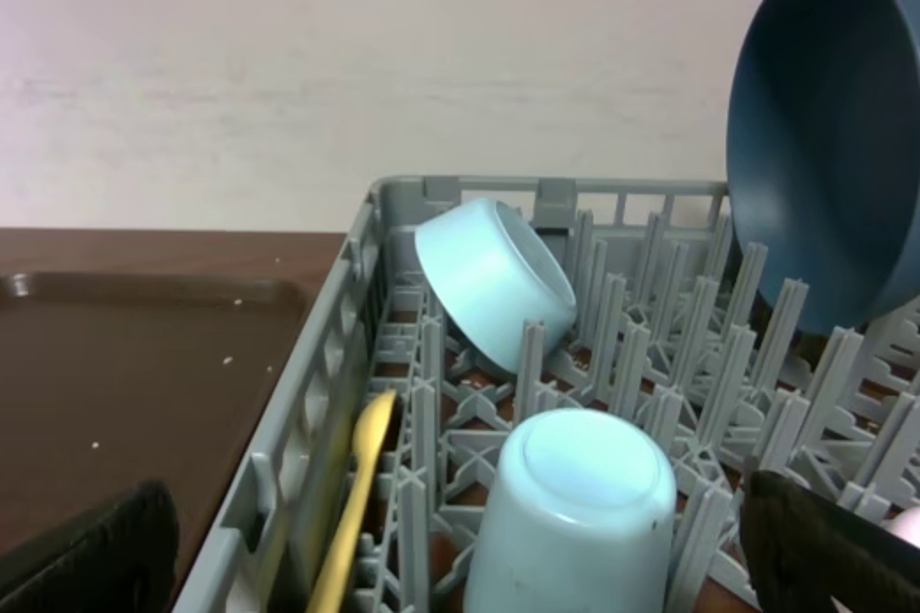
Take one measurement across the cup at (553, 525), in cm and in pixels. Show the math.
Actual size ≈ 5.9 cm
Edges: (485, 517), (669, 539)
Size in pixels = √((669 − 485)² + (539 − 517)²) = 185 px
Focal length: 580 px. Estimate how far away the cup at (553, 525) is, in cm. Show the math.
Depth = focal length × actual size ÷ size in pixels = 580 × 5.9 ÷ 185 = 18.5 cm
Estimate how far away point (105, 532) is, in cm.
7.6
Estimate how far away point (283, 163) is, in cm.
58.3
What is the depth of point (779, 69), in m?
0.367
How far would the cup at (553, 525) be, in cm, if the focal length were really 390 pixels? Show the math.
Depth = focal length × actual size ÷ size in pixels = 390 × 5.9 ÷ 185 = 12.4 cm
